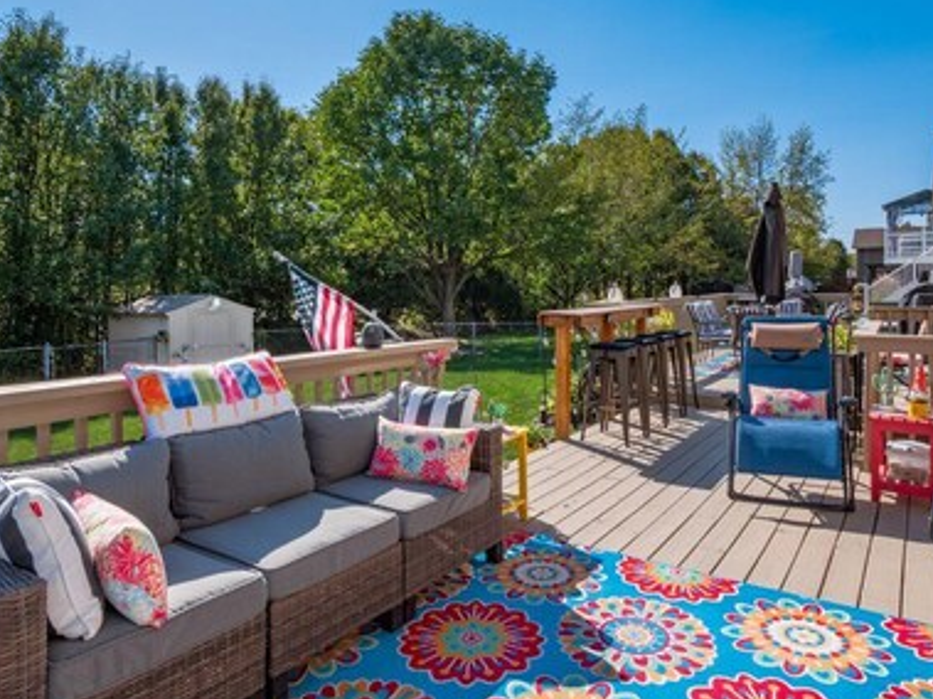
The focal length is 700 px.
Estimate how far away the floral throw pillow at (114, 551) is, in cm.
199.6
